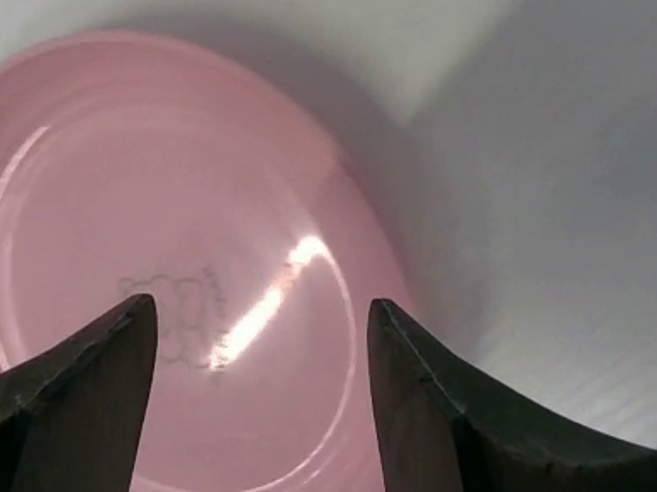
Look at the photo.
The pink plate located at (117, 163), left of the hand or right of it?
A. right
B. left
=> B. left
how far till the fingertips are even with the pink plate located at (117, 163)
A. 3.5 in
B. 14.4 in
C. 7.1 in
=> A. 3.5 in
